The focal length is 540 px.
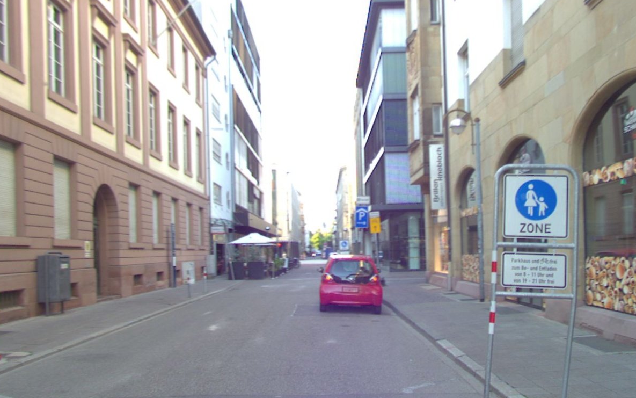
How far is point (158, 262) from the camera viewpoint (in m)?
22.7

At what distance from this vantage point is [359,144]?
192 feet

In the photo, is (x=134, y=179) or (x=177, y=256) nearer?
(x=134, y=179)

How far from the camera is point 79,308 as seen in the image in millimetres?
15111

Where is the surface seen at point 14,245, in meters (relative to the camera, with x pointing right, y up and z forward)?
(-6.88, -1.04, 12.17)

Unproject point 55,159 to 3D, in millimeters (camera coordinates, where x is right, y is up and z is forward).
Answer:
(-7187, 1015, 14824)

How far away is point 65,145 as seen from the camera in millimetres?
14937

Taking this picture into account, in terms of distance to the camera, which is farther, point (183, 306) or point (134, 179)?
point (134, 179)

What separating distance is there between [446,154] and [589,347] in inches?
435

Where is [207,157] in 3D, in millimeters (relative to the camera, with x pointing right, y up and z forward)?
(-6836, 2451, 33554)

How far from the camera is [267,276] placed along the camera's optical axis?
33.7 meters

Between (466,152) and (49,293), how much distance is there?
11690 millimetres

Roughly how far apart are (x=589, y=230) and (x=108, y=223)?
16.6 meters

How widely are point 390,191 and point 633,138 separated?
86.2 ft

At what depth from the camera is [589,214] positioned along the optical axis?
486 cm

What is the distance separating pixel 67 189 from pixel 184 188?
12.0 metres

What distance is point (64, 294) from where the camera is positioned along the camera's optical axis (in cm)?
1321

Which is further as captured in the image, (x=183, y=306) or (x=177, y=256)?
(x=177, y=256)

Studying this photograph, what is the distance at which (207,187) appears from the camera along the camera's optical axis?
33.4 m

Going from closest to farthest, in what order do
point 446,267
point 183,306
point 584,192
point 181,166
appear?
point 584,192, point 183,306, point 446,267, point 181,166

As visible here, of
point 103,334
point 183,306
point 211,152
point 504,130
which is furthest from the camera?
point 211,152

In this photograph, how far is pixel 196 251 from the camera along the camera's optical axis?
2964 cm

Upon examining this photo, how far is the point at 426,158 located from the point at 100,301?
11566 millimetres
